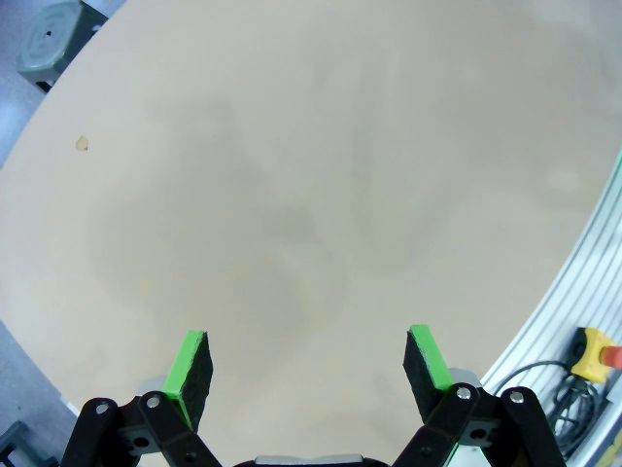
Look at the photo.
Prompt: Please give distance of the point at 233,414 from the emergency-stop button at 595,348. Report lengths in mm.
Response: 544 mm.

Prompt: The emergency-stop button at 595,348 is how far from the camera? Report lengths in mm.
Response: 412 mm.

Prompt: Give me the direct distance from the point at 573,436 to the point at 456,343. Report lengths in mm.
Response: 458 mm.

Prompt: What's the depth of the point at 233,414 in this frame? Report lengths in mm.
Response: 326 mm.

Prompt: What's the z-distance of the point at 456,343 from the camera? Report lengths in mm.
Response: 328 mm.

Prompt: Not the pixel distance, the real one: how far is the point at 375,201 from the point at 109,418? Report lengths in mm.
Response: 284 mm.

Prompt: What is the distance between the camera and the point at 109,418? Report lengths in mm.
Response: 82 mm.

